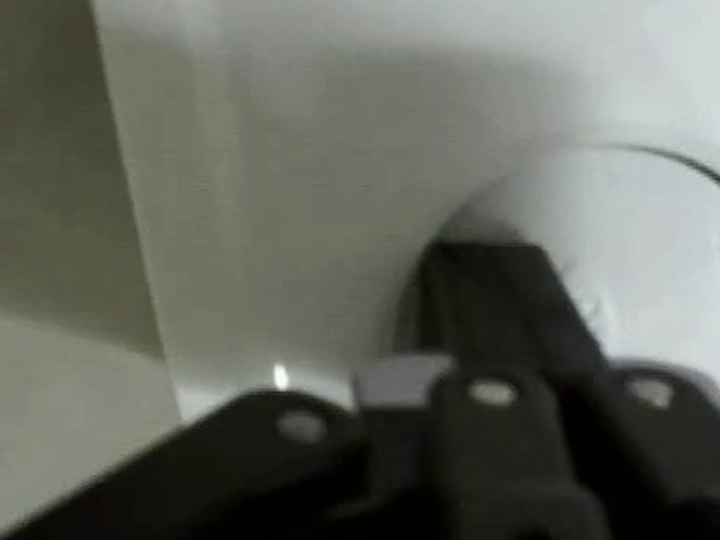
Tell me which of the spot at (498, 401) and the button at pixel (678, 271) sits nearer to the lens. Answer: the spot at (498, 401)
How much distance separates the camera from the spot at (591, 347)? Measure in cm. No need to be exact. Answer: about 14 centimetres
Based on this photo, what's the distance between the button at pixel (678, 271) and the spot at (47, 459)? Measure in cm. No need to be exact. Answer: about 21 centimetres
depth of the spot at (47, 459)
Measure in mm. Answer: about 344 millimetres
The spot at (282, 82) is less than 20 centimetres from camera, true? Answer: yes
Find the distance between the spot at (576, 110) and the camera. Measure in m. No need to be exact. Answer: about 0.17 metres
